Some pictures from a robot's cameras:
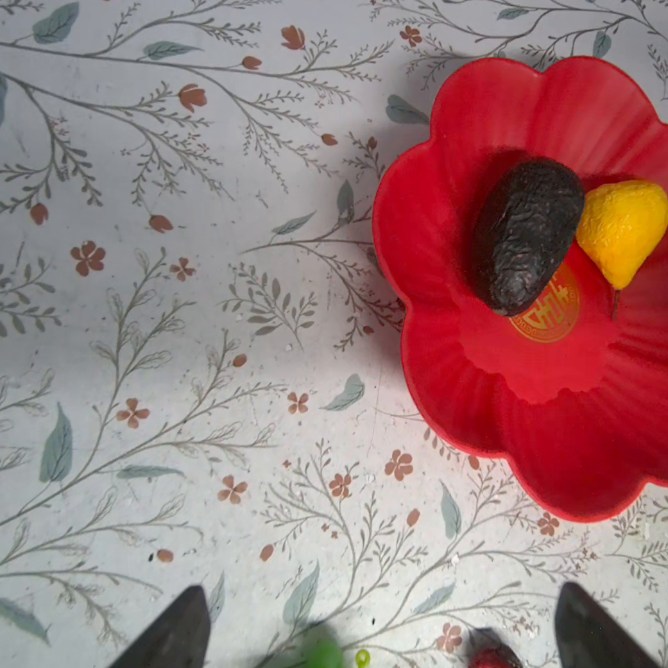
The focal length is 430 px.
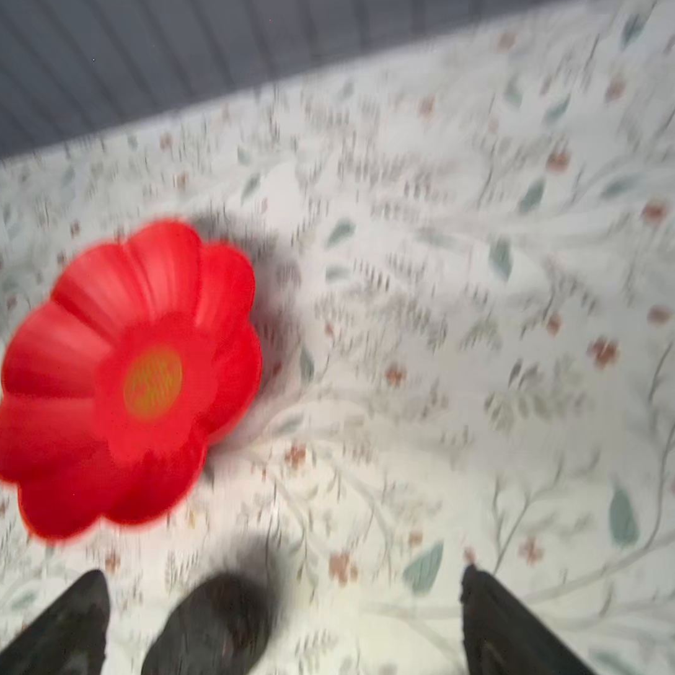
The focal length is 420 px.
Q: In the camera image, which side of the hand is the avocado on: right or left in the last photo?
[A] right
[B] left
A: [B]
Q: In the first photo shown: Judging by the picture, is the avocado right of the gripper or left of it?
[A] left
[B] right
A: [B]
